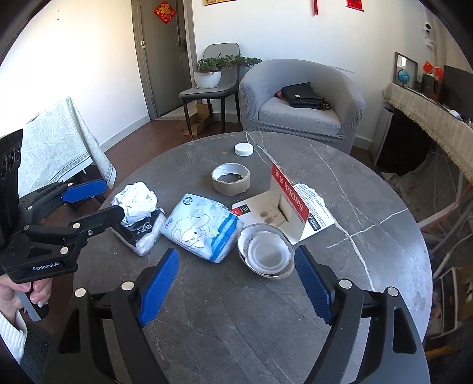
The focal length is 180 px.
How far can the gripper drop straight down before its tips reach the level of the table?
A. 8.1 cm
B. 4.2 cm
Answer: B. 4.2 cm
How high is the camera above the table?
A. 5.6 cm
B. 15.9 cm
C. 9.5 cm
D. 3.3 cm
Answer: B. 15.9 cm
